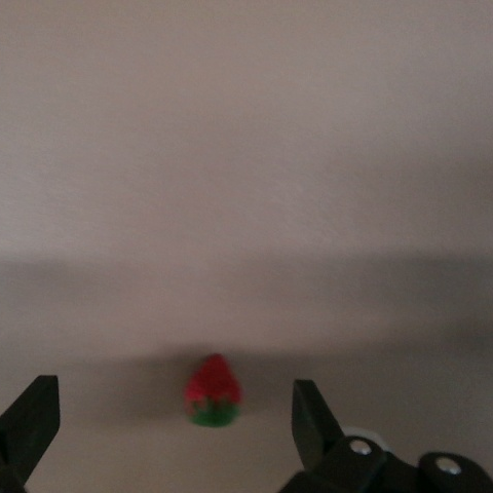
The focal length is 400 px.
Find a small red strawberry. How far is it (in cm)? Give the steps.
Pixel: (213, 392)
Edges: (198, 370), (226, 424)
Apparent size = √((226 − 198)² + (424 − 370)²) = 61 px
Real size ≈ 3.3 cm
Distance from the camera = focal length × real size ÷ apparent size = 400 × 3.3 ÷ 61 = 21.6 cm
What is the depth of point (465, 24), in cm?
23.7
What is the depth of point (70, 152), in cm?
22.8
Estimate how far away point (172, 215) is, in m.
0.232
